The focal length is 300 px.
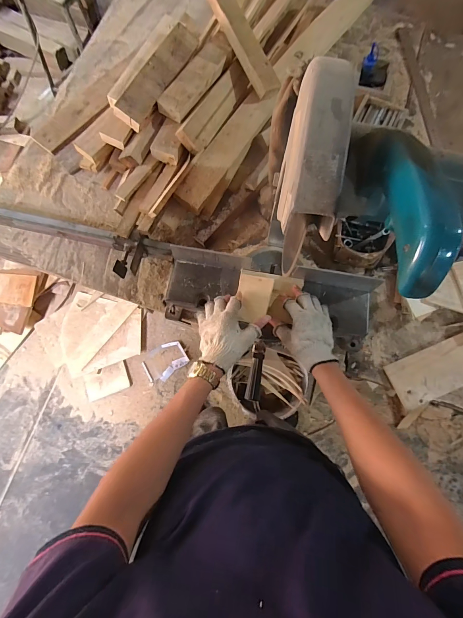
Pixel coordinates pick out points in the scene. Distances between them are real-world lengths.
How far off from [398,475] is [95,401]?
50.10 inches

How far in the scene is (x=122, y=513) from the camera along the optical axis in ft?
1.21

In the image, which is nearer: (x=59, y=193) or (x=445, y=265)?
(x=445, y=265)

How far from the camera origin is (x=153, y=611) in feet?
0.75

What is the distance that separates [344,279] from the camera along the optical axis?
25.55 inches

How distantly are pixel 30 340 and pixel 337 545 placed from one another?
1.50 meters

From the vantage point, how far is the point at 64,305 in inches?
55.42

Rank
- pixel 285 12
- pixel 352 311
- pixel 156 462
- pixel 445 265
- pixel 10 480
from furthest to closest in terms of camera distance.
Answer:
1. pixel 10 480
2. pixel 285 12
3. pixel 352 311
4. pixel 156 462
5. pixel 445 265

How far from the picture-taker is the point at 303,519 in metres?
0.31

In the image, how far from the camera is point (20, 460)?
4.161 feet

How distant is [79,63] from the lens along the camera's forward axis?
0.84 m

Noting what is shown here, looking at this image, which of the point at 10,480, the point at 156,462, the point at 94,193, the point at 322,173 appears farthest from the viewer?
the point at 10,480

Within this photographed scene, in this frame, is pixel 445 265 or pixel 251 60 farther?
pixel 251 60

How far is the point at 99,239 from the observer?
678mm

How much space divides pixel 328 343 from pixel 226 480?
0.31 metres

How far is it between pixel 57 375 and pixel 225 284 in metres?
1.09

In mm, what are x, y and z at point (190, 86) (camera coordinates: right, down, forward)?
(-89, -483, 650)

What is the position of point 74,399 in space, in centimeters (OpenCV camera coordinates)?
(-70.2, 40.6, 133.3)

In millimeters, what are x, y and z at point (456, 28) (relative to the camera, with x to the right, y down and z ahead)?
(920, -1143, 1217)

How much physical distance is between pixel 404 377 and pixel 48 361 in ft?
4.57

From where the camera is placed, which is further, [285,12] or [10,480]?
[10,480]

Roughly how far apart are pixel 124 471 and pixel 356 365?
509 millimetres

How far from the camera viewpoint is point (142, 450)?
0.41 m
